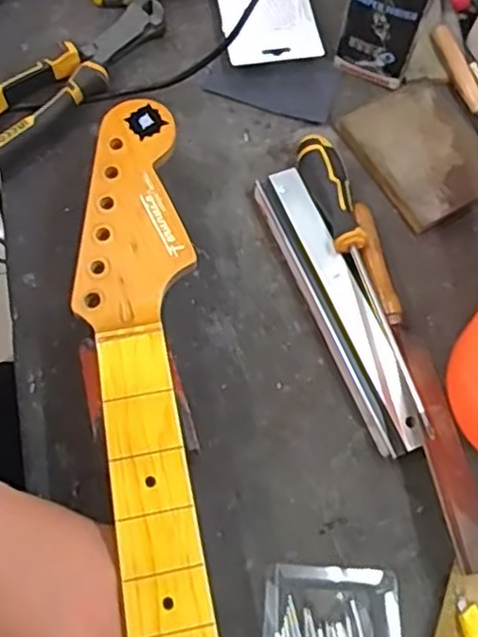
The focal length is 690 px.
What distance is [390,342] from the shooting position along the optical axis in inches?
20.18

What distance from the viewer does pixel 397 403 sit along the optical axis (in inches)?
19.94

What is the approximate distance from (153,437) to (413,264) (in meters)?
0.26

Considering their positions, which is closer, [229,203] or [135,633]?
[135,633]

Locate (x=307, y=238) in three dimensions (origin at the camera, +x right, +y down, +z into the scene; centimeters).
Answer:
(5.3, -6.5, 53.8)

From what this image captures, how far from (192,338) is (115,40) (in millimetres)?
279

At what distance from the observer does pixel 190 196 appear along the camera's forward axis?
0.56m

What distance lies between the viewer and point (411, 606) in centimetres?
48.4

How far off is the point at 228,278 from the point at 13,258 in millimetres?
168

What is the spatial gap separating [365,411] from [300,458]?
0.06m

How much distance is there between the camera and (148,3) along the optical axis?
58.8 centimetres

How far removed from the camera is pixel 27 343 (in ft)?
1.67

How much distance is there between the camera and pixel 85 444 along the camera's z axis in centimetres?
49.1

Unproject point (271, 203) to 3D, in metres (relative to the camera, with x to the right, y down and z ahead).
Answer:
(0.026, -0.096, 0.556)

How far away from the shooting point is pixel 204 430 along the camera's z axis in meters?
0.49

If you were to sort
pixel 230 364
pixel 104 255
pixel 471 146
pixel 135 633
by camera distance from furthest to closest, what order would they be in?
pixel 471 146
pixel 230 364
pixel 104 255
pixel 135 633

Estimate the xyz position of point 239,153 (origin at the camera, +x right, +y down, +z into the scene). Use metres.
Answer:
(0.000, -0.142, 0.577)

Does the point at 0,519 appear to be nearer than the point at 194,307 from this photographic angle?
Yes

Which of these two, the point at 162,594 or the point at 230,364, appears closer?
the point at 162,594

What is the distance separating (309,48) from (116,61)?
176 millimetres

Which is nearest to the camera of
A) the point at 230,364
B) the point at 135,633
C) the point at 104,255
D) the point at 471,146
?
the point at 135,633

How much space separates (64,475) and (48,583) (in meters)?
0.10

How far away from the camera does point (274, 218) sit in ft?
1.83
